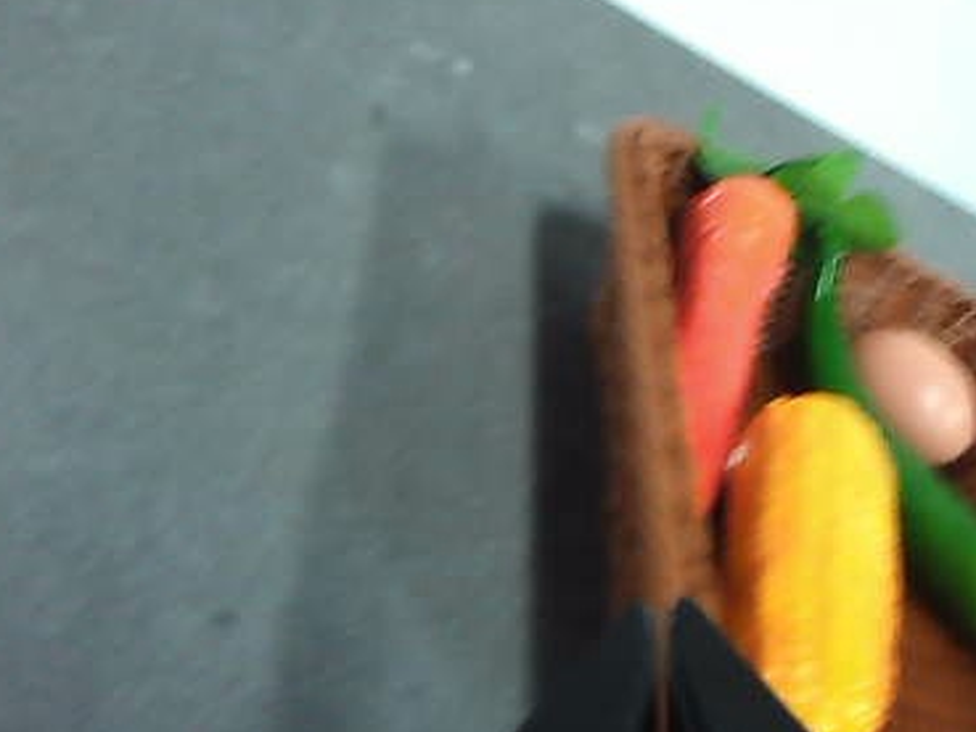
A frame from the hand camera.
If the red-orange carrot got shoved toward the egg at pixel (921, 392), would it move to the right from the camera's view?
Yes.
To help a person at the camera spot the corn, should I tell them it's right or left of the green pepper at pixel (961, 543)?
Left.
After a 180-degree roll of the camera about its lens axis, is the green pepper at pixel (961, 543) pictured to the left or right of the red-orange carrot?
Left.
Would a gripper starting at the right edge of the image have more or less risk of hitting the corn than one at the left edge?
More.
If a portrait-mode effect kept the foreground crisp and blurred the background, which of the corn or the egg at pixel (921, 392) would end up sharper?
The corn.
